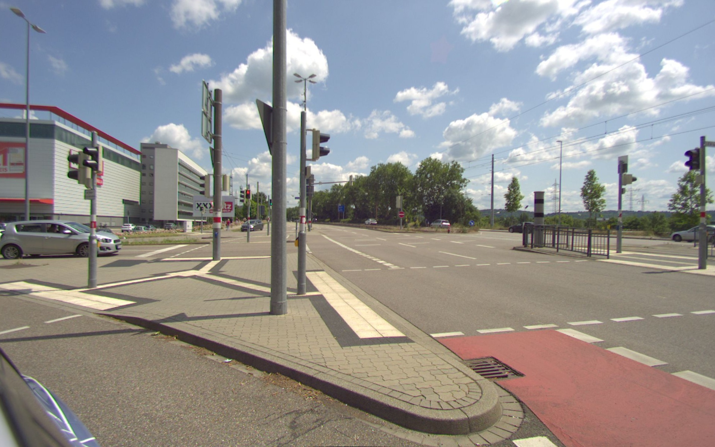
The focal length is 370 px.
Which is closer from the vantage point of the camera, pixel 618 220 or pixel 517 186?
pixel 618 220

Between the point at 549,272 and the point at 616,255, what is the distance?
18.2ft

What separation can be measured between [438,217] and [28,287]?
2872 inches

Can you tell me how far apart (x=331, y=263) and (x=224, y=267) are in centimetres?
362

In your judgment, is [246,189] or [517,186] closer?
[246,189]

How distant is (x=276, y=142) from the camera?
223 inches

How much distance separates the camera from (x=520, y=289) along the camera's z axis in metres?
7.55

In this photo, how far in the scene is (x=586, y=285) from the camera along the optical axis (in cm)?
797

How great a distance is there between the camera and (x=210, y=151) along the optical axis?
13.5 metres

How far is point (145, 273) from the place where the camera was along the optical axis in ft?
36.2

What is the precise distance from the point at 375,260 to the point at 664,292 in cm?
828

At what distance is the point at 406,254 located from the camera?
50.7ft

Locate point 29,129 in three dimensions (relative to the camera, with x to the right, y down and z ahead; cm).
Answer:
(-1786, -502, 2058)

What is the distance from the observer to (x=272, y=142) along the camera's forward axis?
18.6 ft

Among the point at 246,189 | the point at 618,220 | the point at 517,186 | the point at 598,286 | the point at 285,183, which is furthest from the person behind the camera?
the point at 517,186

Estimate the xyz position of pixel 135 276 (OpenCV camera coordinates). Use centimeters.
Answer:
(-605, 148, 1036)

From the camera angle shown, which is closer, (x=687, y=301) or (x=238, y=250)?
(x=687, y=301)

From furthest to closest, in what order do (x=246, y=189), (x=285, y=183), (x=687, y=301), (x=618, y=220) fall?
1. (x=246, y=189)
2. (x=618, y=220)
3. (x=687, y=301)
4. (x=285, y=183)

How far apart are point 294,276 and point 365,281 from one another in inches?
82.2

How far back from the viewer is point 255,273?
1048 centimetres

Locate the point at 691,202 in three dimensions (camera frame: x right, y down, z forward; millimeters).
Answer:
(33999, -1890, 37161)

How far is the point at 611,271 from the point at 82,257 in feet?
59.5

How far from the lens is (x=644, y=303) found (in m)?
6.16
